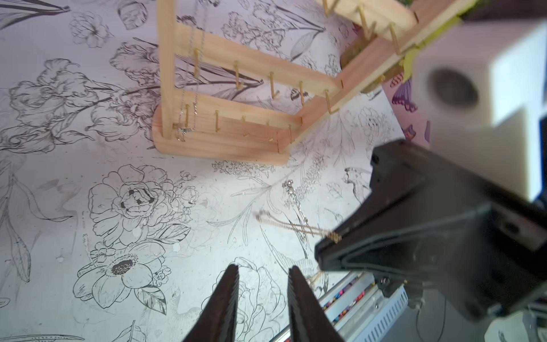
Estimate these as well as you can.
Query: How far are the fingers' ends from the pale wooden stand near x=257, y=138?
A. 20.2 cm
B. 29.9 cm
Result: B. 29.9 cm
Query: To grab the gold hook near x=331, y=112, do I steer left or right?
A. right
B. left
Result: A. right
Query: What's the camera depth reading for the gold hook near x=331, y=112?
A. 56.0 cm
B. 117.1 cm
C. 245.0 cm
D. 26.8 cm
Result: D. 26.8 cm
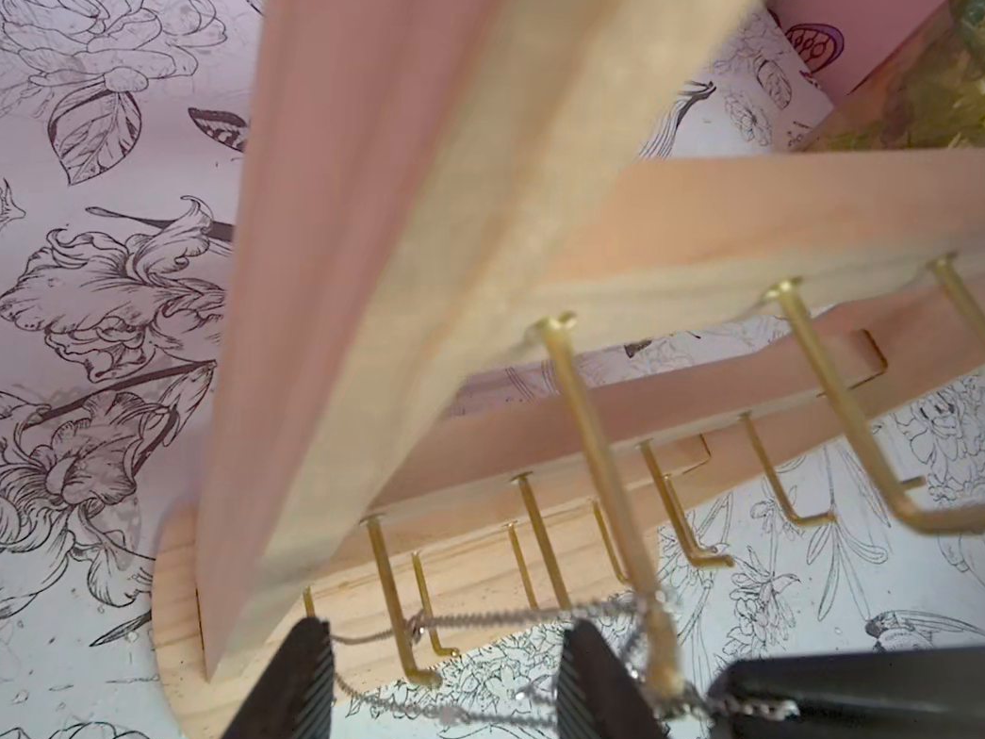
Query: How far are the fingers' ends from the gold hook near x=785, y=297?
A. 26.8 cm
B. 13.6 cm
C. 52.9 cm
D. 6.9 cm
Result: D. 6.9 cm
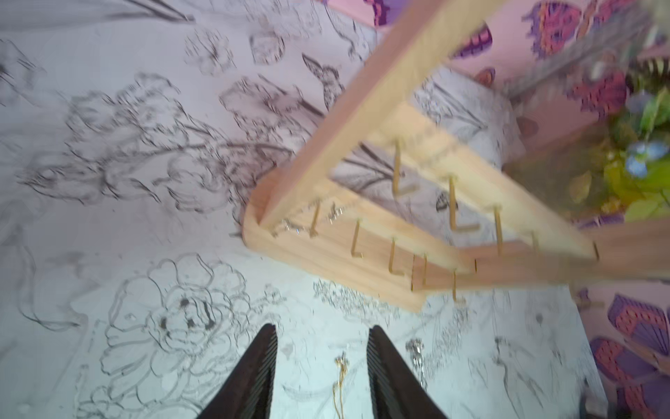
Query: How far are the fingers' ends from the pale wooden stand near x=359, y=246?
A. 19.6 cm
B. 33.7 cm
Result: A. 19.6 cm
